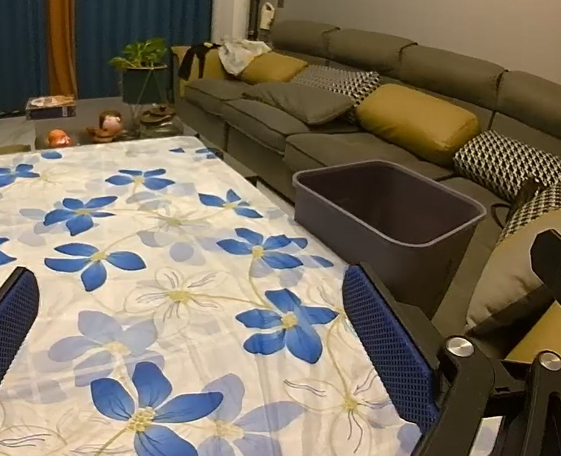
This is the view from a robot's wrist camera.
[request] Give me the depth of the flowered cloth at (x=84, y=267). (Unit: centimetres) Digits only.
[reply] 38.1
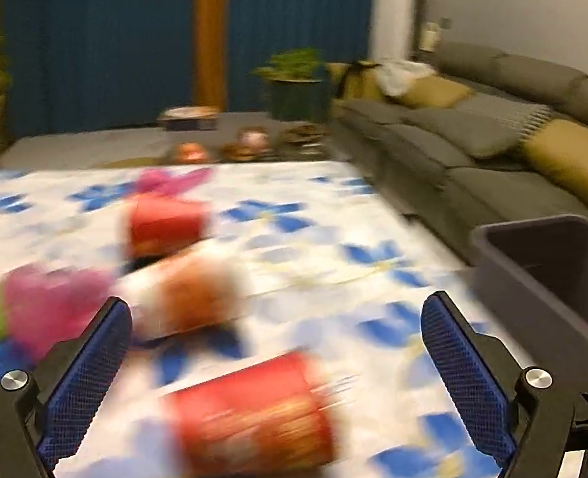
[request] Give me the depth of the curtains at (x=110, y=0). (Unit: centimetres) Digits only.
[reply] 246.4
